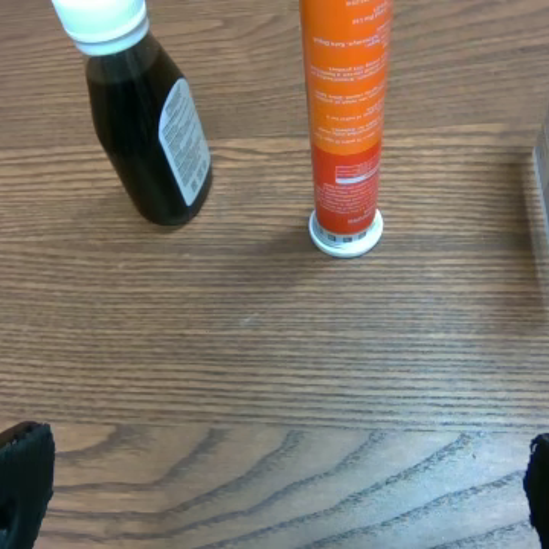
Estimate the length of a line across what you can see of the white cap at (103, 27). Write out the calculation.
Real size ≈ 2.8 cm
Opposite edges: (64, 27), (147, 27)
Size in pixels = 147 - 64 = 83 px
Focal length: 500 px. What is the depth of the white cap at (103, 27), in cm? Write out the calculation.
Distance from the camera = focal length * real size / size in pixels = 500 * 2.8 / 83 = 16.9 cm
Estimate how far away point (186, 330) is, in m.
0.22
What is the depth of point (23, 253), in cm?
25.0
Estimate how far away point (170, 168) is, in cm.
21.7
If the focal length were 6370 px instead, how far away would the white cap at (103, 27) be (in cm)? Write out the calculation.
Distance from the camera = focal length * real size / size in pixels = 6370 * 2.8 / 83 = 214.9 cm
